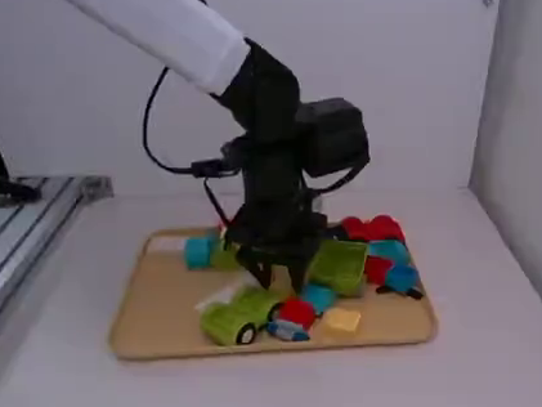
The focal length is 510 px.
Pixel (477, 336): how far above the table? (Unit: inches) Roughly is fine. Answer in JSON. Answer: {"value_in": 0}
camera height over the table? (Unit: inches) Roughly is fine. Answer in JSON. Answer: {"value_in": 16}
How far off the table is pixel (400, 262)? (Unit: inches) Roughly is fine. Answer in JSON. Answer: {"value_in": 1}
